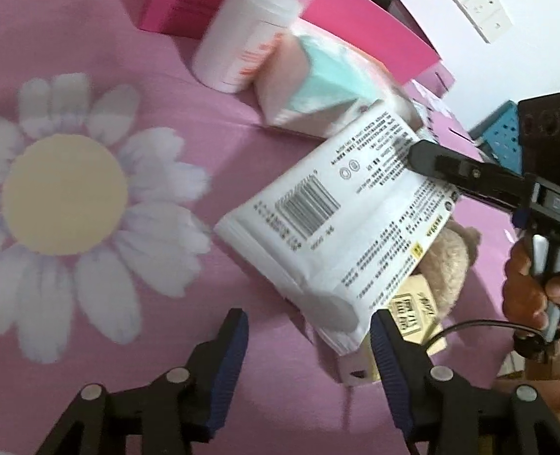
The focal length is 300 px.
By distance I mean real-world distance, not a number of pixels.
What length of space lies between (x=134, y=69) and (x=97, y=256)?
0.382 feet

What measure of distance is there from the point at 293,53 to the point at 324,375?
17.9 centimetres

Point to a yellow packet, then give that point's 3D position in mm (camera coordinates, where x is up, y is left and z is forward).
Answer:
(412, 321), at (-51, -72, 148)

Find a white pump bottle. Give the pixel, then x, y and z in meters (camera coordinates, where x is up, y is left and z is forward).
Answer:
(252, 36), at (0.109, 0.018, 0.147)

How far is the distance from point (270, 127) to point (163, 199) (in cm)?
8.7

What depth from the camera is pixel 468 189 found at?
14.3 cm

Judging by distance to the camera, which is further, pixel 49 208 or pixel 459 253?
pixel 459 253

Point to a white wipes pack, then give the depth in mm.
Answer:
(346,227), 132 mm

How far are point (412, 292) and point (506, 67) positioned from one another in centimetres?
78.7

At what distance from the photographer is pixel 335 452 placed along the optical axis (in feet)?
0.38

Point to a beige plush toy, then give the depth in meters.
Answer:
(449, 267), 0.177 meters

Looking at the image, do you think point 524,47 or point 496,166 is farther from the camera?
point 524,47

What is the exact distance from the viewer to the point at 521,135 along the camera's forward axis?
0.596 feet

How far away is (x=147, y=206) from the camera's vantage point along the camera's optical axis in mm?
125

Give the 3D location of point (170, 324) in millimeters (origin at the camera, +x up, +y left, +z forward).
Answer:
(-37, 44, 110)

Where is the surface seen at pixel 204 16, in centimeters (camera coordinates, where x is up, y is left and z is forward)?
(15.2, 5.8, 17.5)

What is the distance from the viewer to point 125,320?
0.10 metres

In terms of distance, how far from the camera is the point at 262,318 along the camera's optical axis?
133 millimetres

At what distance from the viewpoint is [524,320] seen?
0.548 feet

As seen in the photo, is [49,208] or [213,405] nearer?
[213,405]

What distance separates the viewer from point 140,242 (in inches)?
4.60
